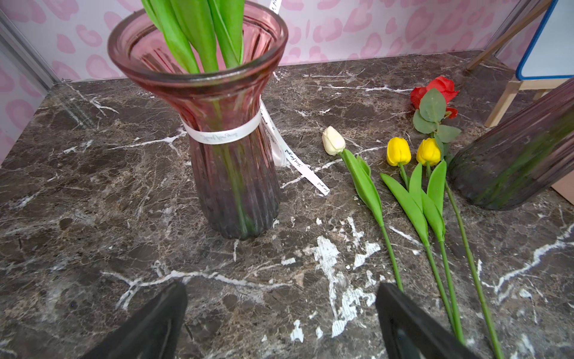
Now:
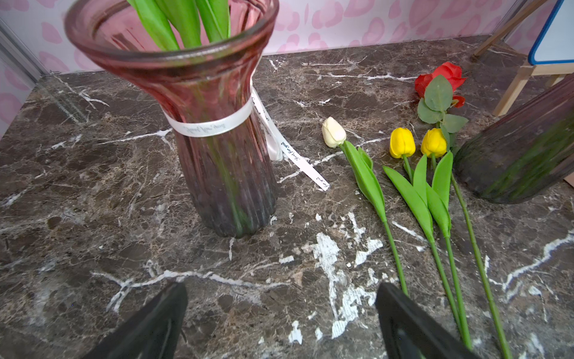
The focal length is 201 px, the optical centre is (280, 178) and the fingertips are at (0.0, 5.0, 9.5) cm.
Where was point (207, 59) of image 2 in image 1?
[228, 80]
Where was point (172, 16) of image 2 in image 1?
[193, 38]
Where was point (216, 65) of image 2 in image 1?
[235, 85]
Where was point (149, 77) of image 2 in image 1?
[177, 93]
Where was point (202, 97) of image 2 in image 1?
[219, 110]
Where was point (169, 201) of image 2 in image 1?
[176, 205]
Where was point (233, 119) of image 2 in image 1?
[245, 128]
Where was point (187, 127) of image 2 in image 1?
[204, 135]
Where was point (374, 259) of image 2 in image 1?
[372, 261]
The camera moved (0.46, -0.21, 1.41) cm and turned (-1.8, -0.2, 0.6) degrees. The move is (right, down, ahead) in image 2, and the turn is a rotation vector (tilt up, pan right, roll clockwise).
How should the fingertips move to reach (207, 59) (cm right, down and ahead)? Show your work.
Match in image 1: (228, 80)
Lens distortion: small
Without the rotation = (228, 80) rotated by (1.8, 0.2, -0.6) degrees = (227, 73)
Disparity in x = 227 - 207 = 20 px
Pixels from centre = 227 - 280 = -53 px
Depth = (focal length × move right - pixels from centre × move ahead) / disparity = (201 × 0.46 - (-53) × 1.41) / 20 = (92.46 - (-74.73)) / 20 = 167.19 / 20 = 8.4 cm
Right of the camera ≈ -3.0 cm
Down from the camera ≈ -4.6 cm
Offset = (right, down, depth) - fingertips = (-3.0, -4.6, 8.4) - (0.0, 5.0, 9.5) = (-3.0, -9.6, -1.1) cm
Is that point where the fingertips would close? no
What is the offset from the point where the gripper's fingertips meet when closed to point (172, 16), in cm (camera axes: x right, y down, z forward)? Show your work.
Match in image 1: (193, 38)
Lens distortion: small
Without the rotation = (193, 38) rotated by (1.8, 0.2, -0.6) degrees = (190, 30)
Disparity in x = 190 - 172 = 18 px
Pixels from centre = 190 - 280 = -90 px
Depth = (focal length × move right - pixels from centre × move ahead) / disparity = (201 × 0.46 - (-90) × 1.41) / 18 = (92.46 - (-126.9)) / 18 = 219.36 / 18 = 12.2 cm
Right of the camera ≈ -6.5 cm
Down from the camera ≈ -9.3 cm
Offset = (right, down, depth) - fingertips = (-6.5, -9.3, 12.2) - (0.0, 5.0, 9.5) = (-6.5, -14.3, 2.7) cm
Is that point where the fingertips would close? no
